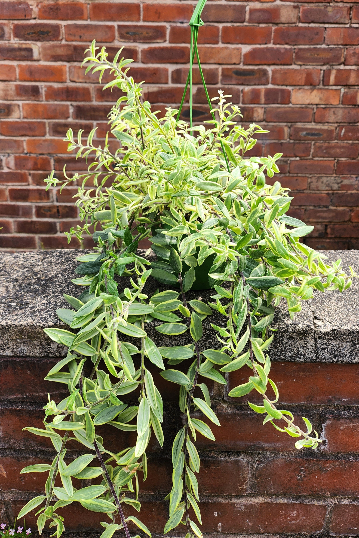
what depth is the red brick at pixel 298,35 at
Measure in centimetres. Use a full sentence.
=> From the viewpoint of this photo, the red brick at pixel 298,35 is 209.6 centimetres away.
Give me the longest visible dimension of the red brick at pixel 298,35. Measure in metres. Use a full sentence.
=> The longest side of the red brick at pixel 298,35 is approximately 0.203 metres.
